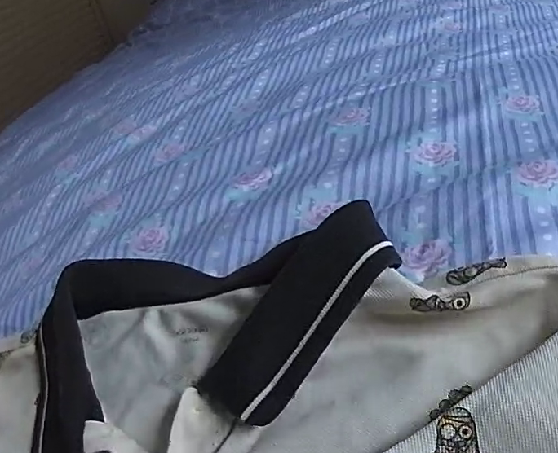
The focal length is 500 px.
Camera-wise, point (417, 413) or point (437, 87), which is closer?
Point (417, 413).

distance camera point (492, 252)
About 18.3 cm.

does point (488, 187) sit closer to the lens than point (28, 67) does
Yes.

